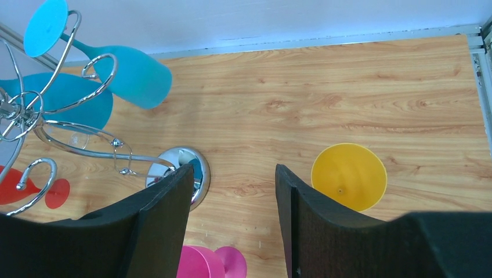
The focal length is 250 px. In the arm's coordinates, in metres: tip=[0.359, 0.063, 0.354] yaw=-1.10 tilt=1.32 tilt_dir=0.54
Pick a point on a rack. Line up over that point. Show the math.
Rack: at (24, 118)
Where the gripper would land: (291, 227)
Gap right in the picture ≈ -0.227 m
Gap up in the picture ≈ 0.077 m
Picture right, in the arm's axes = (cos(yaw), sin(yaw)) = (cos(-1.10), sin(-1.10)) = (0.454, -0.891)
Picture up, in the arm's axes = (-sin(yaw), cos(yaw)) = (0.891, 0.454)
Move = gap right × picture right + gap up × picture up = -0.227 × (0.454, -0.891) + 0.077 × (0.891, 0.454) = (-0.034, 0.237) m
New position = tip + move = (0.359, 0.063) + (-0.034, 0.237) = (0.325, 0.300) m
Length of the move = √((-0.034)² + 0.237²) = 0.239 m
Already lined up (within 0.02 m)? 0.239 ≥ 0.02, so no
